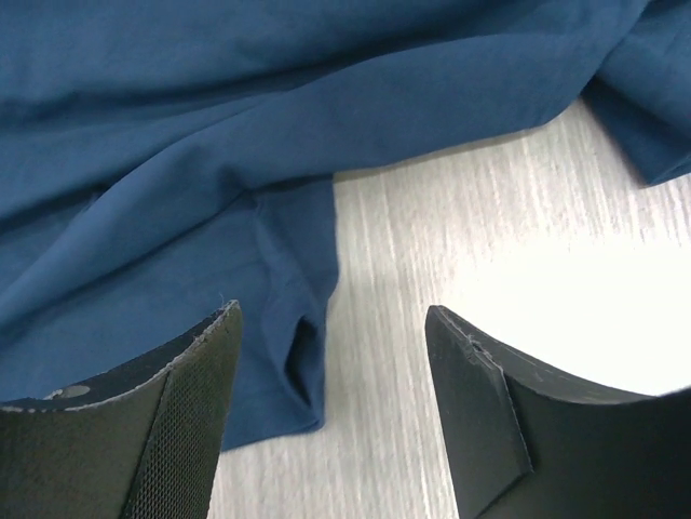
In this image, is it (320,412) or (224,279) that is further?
(224,279)

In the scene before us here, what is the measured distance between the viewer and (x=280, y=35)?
0.23 m

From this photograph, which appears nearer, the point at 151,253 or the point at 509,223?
the point at 509,223

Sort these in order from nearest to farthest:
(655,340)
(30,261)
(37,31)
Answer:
(655,340) → (37,31) → (30,261)

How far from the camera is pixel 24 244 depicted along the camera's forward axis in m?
0.29

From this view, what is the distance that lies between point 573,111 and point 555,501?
0.774 ft

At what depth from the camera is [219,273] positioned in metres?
0.26

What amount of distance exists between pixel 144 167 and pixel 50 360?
0.487 feet

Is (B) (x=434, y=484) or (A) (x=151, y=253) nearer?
(B) (x=434, y=484)

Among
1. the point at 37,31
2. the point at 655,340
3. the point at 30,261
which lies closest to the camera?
the point at 655,340

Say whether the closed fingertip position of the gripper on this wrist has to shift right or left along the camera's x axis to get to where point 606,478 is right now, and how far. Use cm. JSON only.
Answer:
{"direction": "right", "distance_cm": 3.8}

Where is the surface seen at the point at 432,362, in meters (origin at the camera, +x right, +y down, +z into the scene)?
(0.028, 0.033, 0.139)

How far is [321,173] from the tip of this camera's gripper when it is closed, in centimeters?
11.3

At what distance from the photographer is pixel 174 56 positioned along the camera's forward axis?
0.25 m

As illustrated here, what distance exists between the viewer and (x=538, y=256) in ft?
0.77

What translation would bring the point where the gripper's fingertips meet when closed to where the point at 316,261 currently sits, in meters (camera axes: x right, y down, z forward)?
(-0.014, -0.019, 0.100)

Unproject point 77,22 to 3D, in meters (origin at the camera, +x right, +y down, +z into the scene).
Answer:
(-0.156, -0.139, 0.243)

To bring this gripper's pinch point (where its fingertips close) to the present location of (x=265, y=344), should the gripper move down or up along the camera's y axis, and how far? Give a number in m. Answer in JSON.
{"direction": "down", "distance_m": 0.029}

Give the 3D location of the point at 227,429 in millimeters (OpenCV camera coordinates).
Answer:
(-69, 97, 244)

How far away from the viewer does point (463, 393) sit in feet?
0.34

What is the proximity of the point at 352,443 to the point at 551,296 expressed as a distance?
5.33 inches

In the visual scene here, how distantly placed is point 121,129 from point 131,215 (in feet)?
0.23

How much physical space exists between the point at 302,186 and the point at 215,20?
0.342ft

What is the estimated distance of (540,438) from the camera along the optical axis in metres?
0.07

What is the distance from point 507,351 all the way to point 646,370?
0.16 m

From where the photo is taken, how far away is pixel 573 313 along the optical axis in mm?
225

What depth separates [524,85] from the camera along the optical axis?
0.702ft
